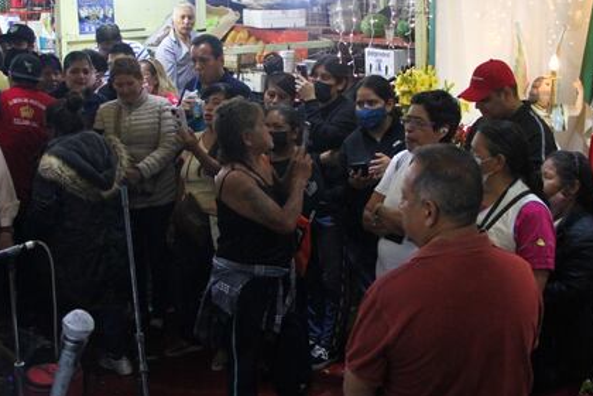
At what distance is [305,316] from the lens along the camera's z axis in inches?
205

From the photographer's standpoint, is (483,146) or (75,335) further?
(483,146)

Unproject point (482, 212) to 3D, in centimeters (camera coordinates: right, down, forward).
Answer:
(70, 6, 358)

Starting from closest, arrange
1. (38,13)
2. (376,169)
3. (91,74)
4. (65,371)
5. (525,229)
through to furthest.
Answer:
(65,371)
(525,229)
(376,169)
(91,74)
(38,13)

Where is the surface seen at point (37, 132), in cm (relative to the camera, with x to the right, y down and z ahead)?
(-144, -37, 541)

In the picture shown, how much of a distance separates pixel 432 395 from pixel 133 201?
10.1ft

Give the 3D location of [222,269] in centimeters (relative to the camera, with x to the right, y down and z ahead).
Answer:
(-32, 31, 425)

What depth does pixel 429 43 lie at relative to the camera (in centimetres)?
736

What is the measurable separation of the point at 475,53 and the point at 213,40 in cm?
224

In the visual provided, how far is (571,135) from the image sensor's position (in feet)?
23.6

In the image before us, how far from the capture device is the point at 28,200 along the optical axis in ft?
17.6

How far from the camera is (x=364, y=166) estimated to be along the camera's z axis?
195 inches

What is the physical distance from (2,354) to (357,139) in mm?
2289

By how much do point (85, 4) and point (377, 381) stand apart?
9.38 m

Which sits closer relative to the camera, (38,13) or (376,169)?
(376,169)

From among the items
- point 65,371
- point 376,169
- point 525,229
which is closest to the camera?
point 65,371

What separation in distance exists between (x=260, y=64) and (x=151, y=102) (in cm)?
377

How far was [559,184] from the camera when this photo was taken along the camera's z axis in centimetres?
368

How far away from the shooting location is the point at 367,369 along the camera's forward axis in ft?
8.56

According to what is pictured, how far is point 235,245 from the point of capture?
4164mm

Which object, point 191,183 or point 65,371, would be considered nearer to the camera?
point 65,371

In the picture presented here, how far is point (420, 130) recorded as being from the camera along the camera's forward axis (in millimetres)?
4428

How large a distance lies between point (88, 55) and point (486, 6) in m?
3.04
